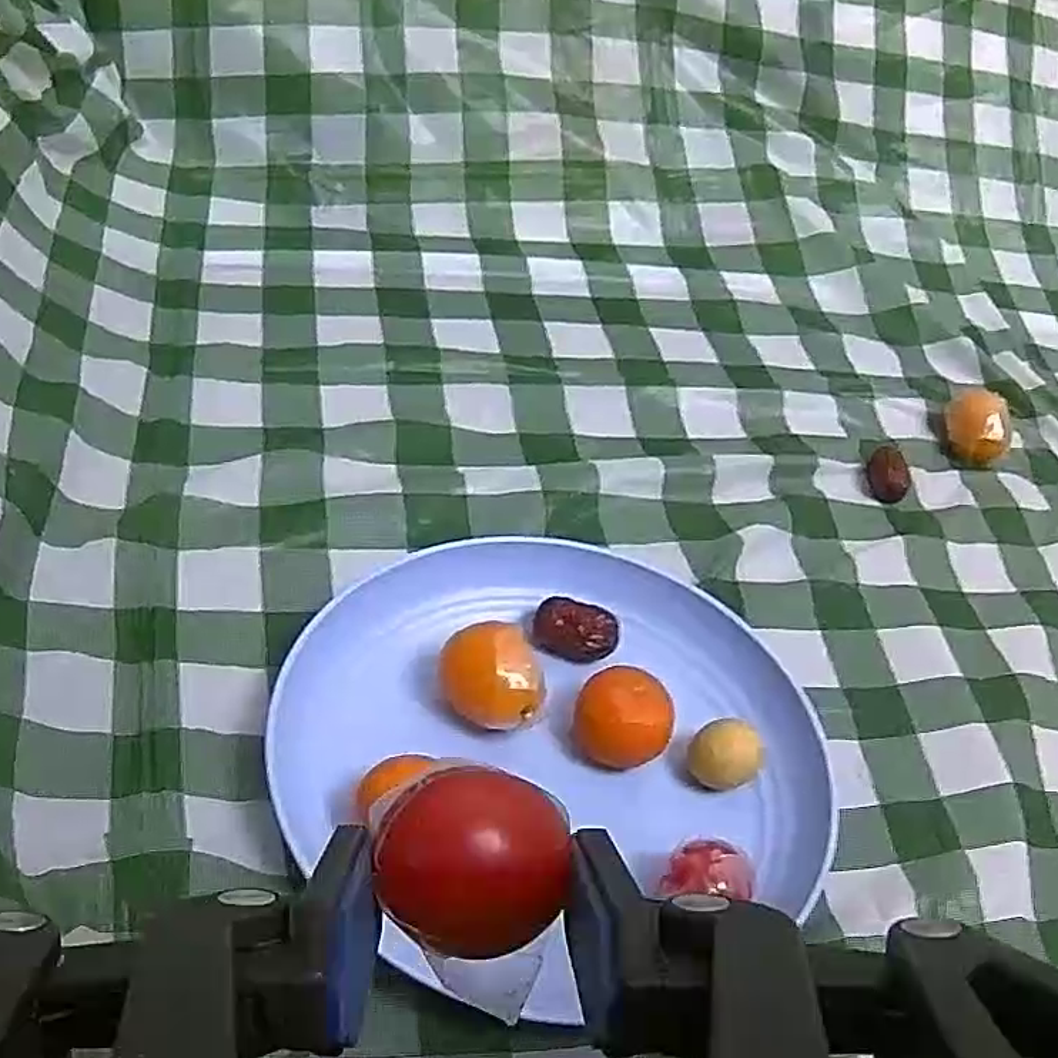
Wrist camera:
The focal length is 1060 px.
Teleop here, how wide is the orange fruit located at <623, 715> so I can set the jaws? 1.4 in
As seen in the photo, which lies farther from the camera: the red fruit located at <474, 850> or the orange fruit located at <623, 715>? the orange fruit
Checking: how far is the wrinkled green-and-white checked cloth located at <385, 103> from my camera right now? 23.8 in
